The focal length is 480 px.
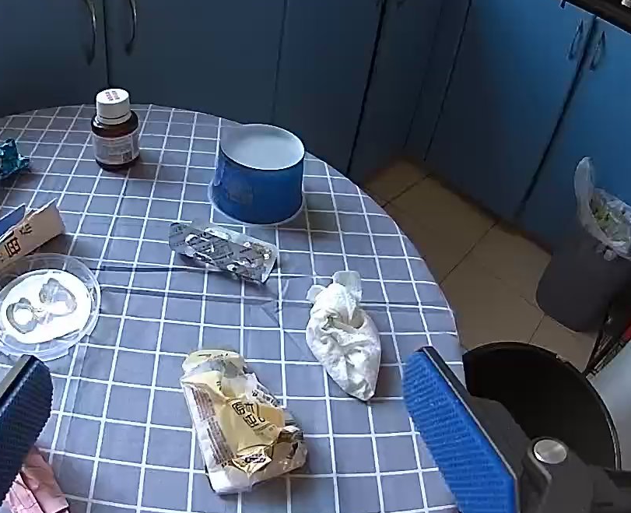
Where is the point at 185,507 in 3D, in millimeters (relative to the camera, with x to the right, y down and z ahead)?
(-64, 137, 228)

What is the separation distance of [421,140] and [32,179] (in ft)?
4.575

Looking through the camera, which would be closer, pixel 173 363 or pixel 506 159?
pixel 173 363

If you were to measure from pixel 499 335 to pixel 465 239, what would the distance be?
14.07 inches

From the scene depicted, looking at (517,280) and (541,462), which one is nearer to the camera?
(541,462)

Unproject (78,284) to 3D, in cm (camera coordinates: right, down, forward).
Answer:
(-16.9, 2.2, 31.4)

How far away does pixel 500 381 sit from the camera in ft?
1.524

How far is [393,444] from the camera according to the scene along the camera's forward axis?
0.921ft

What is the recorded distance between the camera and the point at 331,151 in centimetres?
126.6

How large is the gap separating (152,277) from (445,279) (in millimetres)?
1081

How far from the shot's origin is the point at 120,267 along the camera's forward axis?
0.334m

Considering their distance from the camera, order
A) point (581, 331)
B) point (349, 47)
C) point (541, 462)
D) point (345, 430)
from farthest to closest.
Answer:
point (581, 331) > point (349, 47) > point (345, 430) > point (541, 462)

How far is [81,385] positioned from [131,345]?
44 mm

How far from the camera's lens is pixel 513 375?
0.459 m

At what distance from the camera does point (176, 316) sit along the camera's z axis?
0.316 m

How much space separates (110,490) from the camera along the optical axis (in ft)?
0.730

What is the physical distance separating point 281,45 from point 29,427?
908 millimetres

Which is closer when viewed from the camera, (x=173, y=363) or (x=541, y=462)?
(x=541, y=462)

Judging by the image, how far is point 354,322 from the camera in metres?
0.313

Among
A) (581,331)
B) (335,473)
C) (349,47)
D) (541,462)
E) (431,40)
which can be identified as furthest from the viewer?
(431,40)

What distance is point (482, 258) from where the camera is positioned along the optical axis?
1.395m

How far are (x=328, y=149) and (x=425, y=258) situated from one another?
412 millimetres

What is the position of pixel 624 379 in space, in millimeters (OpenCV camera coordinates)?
(591, 234, 744)
